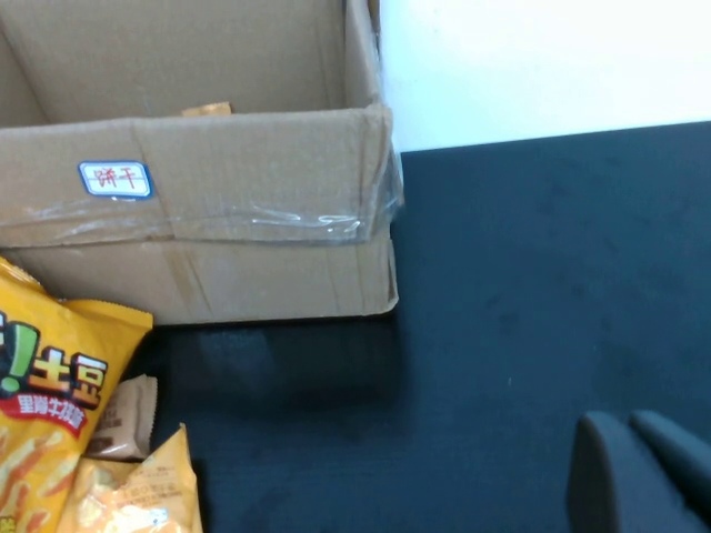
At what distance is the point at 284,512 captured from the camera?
417 mm

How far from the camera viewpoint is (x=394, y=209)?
0.43m

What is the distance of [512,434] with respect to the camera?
1.444 feet

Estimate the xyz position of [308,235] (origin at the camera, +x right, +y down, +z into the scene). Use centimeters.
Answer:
(-2.8, -2.9, 42.4)

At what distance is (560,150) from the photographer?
2.059ft

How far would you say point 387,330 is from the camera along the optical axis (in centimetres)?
50.4

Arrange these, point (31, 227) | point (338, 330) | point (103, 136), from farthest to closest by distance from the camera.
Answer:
point (338, 330), point (31, 227), point (103, 136)

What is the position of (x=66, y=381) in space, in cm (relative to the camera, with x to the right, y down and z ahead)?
(-16.8, 5.8, 39.7)

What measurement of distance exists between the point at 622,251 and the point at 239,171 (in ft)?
1.05

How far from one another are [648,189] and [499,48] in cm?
17.6

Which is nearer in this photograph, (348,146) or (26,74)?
(348,146)

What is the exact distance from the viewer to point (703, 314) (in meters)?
0.49

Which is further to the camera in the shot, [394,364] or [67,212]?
[394,364]

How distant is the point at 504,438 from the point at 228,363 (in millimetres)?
202

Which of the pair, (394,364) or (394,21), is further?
(394,21)

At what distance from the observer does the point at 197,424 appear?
46.2 cm

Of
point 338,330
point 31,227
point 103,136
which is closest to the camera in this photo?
point 103,136

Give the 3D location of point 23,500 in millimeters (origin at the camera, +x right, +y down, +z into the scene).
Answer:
(-180, 119, 371)

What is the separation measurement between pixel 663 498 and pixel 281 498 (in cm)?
36.3

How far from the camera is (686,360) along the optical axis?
0.47 metres

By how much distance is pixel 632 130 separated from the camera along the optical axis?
63.8 centimetres

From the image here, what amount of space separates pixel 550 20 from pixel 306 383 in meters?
0.36

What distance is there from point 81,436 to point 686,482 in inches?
14.71
